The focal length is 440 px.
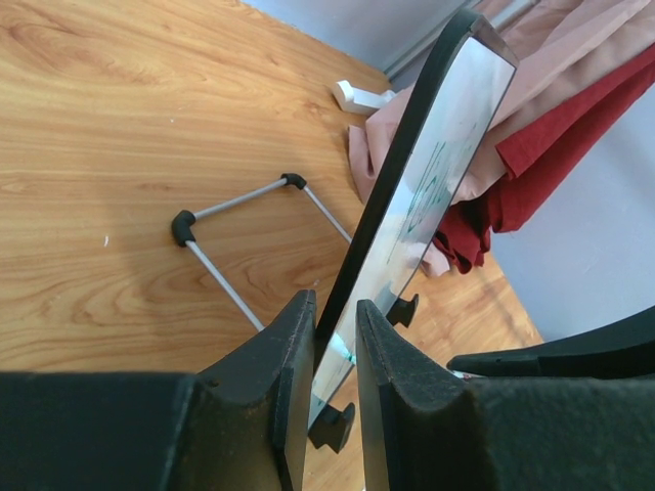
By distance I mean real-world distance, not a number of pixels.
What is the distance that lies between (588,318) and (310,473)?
703 millimetres

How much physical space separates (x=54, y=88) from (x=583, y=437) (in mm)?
309

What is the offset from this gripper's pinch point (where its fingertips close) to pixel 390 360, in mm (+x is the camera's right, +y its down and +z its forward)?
(10, 3, -61)

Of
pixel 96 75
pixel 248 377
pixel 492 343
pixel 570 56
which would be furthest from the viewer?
pixel 492 343

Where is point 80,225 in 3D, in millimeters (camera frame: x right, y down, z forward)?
(-127, -10, 229)

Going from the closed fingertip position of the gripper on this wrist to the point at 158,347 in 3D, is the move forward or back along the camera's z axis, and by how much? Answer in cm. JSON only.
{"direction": "forward", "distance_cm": 7.8}

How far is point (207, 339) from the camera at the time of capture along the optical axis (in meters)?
0.251

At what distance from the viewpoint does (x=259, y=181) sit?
1.203 feet

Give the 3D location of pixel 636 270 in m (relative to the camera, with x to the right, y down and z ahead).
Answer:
(0.522, 0.042, 0.728)

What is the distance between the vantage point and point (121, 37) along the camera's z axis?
1.078 ft

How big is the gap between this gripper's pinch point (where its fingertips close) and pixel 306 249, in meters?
0.219

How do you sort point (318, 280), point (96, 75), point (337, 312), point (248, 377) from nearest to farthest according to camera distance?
point (248, 377), point (337, 312), point (96, 75), point (318, 280)

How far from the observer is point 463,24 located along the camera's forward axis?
0.370 ft

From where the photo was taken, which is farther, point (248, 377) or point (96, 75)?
point (96, 75)

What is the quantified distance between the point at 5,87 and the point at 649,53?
50.6 cm

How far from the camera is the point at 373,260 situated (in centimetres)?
14.2

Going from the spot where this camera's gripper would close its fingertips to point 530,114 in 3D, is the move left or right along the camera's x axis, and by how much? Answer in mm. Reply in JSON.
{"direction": "right", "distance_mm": 201}

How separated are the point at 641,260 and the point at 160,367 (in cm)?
79.0

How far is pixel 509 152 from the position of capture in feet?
1.450

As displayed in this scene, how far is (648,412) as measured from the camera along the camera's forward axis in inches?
1.23

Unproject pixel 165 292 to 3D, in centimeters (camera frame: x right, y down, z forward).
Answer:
(-9.0, 2.6, 24.6)

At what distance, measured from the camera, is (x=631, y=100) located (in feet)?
1.428

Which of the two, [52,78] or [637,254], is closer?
[52,78]

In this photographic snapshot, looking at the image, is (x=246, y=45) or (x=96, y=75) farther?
(x=246, y=45)

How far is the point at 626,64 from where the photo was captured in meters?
0.408

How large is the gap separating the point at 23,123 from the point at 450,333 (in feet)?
1.402

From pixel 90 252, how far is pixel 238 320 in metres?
0.093
